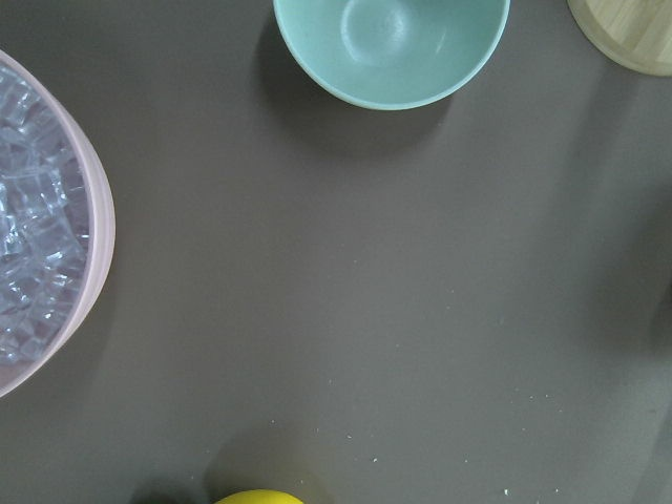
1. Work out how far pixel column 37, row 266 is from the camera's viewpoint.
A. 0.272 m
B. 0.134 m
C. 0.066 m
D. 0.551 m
A
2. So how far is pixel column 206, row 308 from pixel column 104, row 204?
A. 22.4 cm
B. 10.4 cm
B
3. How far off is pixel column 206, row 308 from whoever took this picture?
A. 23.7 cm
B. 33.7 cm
B
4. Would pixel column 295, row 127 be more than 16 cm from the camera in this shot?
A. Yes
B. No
A
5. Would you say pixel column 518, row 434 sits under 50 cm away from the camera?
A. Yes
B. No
A
